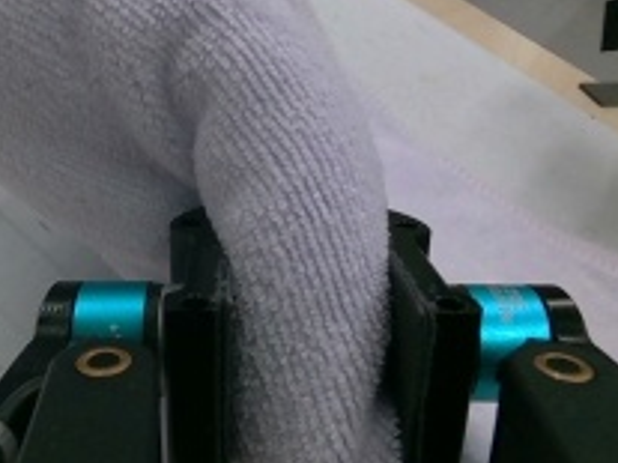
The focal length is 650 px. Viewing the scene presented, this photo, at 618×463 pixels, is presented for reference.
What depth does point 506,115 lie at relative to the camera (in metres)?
0.315

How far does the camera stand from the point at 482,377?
80 mm

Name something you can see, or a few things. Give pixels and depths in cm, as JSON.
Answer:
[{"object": "towel", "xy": [165, 126], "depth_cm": 9.3}]

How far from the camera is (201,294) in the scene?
0.250ft

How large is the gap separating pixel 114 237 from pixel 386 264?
49 millimetres

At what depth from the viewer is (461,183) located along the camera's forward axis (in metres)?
0.259

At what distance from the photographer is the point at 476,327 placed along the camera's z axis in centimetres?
7.5

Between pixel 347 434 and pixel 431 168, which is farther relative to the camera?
pixel 431 168

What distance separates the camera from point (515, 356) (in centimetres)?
7.5

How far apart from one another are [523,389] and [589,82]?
0.410 m

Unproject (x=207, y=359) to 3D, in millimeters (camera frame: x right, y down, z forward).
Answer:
(-12, 15, 74)

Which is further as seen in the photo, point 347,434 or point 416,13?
point 416,13

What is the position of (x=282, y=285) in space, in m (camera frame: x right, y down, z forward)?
(-0.004, 0.007, 0.083)

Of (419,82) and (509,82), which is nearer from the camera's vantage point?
(419,82)

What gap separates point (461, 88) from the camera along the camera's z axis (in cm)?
31.8

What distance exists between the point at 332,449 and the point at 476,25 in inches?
15.59

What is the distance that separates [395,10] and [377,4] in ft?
0.034

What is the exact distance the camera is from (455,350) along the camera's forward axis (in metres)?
0.075
